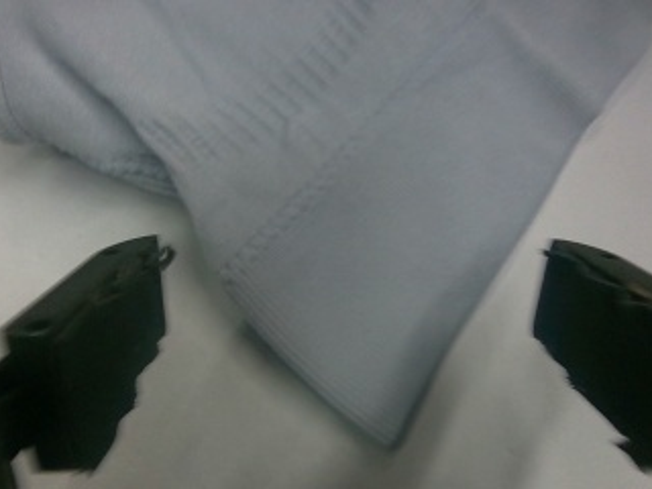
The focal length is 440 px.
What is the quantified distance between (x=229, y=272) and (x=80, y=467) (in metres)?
0.057

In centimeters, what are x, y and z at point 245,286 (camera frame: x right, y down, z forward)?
(-2.1, 1.1, 11.6)

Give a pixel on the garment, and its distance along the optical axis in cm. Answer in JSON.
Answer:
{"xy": [357, 133], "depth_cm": 13.8}

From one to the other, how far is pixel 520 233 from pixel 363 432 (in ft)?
0.255

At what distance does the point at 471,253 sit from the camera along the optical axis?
13.6 centimetres

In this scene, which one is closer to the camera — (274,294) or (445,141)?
(274,294)

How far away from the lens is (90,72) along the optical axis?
4.37 inches

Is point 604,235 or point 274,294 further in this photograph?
point 604,235

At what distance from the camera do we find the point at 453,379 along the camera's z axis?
0.119 metres

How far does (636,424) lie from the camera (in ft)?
0.234

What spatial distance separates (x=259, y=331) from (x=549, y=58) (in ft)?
0.492

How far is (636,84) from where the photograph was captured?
0.172 metres

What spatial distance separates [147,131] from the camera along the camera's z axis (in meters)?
0.110

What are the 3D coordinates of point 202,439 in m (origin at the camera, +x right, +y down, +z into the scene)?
(-0.031, 0.049, 0.108)

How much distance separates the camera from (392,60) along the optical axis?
0.481 ft

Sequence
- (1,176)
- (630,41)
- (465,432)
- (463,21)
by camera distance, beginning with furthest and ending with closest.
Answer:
(630,41)
(463,21)
(1,176)
(465,432)

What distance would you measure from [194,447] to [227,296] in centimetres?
4.0

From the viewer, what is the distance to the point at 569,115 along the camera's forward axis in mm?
163
